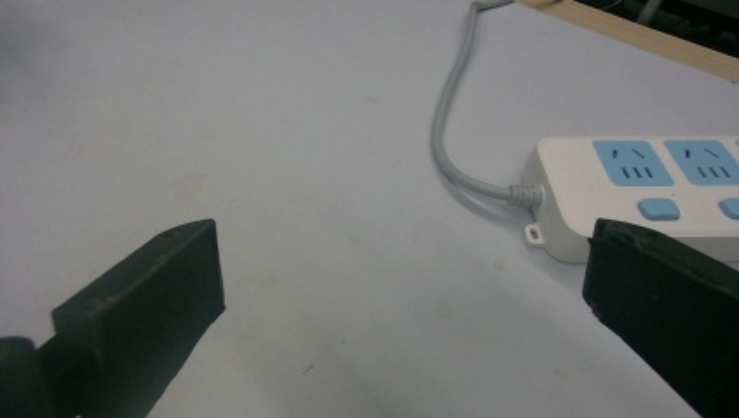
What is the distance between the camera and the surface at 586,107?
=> The surface at 586,107 appears at a camera distance of 288 mm.
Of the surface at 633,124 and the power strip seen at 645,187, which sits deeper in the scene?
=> Of the surface at 633,124 and the power strip seen at 645,187, the one with the larger depth is the surface at 633,124.
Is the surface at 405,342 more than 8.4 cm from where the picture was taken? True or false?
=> true
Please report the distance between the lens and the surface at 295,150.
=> The depth of the surface at 295,150 is 258 mm.
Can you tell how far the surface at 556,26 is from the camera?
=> Seen from the camera, the surface at 556,26 lies at a depth of 360 mm.
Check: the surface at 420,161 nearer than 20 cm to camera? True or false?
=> false
